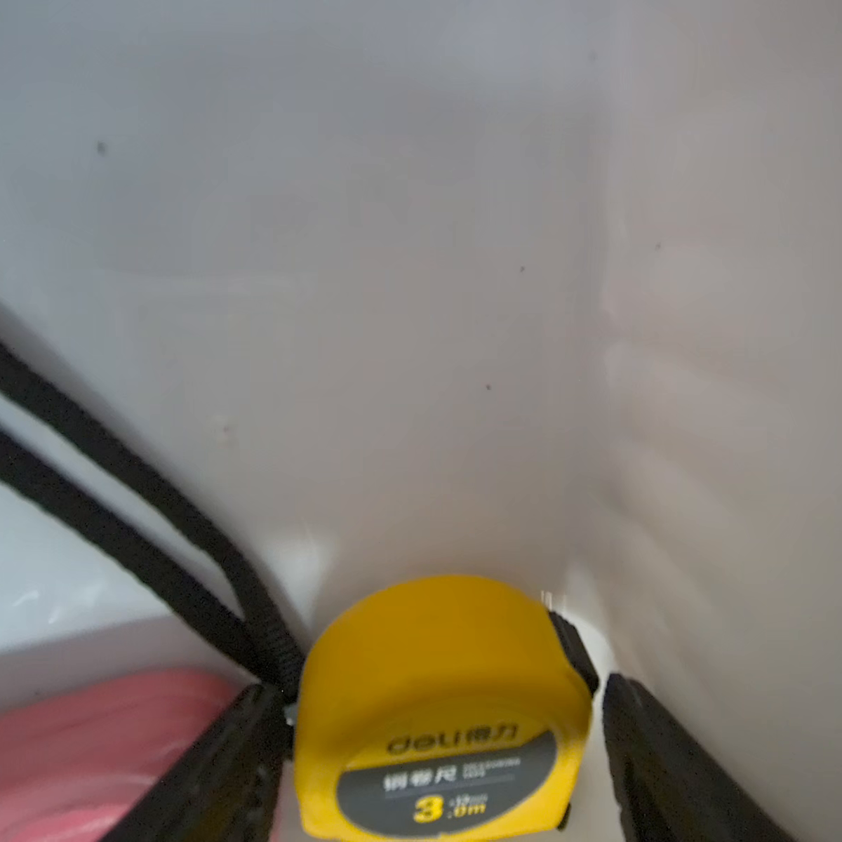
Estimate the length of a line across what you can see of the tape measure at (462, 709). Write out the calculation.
Physical size: about 5.2 cm
Edge pixels: (298, 709), (591, 709)
Apparent size = 591 - 298 = 293 px
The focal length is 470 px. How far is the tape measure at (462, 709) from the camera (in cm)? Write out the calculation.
Depth = focal length * physical size / apparent size = 470 * 5.2 / 293 = 8.3 cm
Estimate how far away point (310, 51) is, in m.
0.062
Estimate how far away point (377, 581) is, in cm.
9.7
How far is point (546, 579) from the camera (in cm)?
10.3
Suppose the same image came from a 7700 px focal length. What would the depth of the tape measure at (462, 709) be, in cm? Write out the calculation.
Depth = focal length * physical size / apparent size = 7700 * 5.2 / 293 = 136.7 cm
